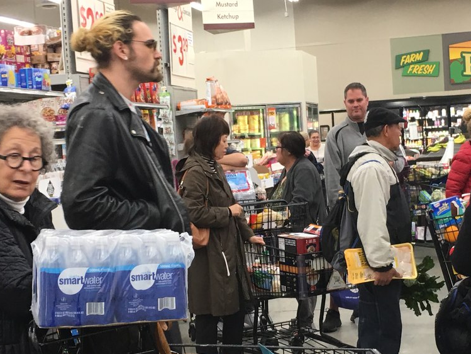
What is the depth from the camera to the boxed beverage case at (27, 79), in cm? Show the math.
Opposite edges: (26, 67), (26, 88)
Physical span parallel to the image plane ~ 14.6 cm
Apparent span = 88 - 67 = 21 px
Focal length ~ 680 px
Distance = focal length * physical span / apparent span = 680 * 14.6 / 21 = 472.8 cm
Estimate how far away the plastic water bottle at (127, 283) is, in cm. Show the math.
Opposite edges: (133, 230), (128, 324)
Physical span parallel to the image plane ~ 20.4 cm
Apparent span = sqrt((133 - 128)**2 + (324 - 230)**2) = 94 px
Distance = focal length * physical span / apparent span = 680 * 20.4 / 94 = 147.6 cm
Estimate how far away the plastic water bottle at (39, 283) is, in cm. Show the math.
Opposite edges: (49, 229), (39, 327)
Physical span parallel to the image plane ~ 21.3 cm
Apparent span = sqrt((49 - 39)**2 + (327 - 229)**2) = 99 px
Distance = focal length * physical span / apparent span = 680 * 21.3 / 99 = 146.3 cm
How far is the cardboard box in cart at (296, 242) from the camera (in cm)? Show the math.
Opposite edges: (278, 244), (319, 243)
Physical span parallel to the image plane ~ 26.4 cm
Apparent span = sqrt((319 - 278)**2 + (244 - 243)**2) = 41 px
Distance = focal length * physical span / apparent span = 680 * 26.4 / 41 = 437.9 cm
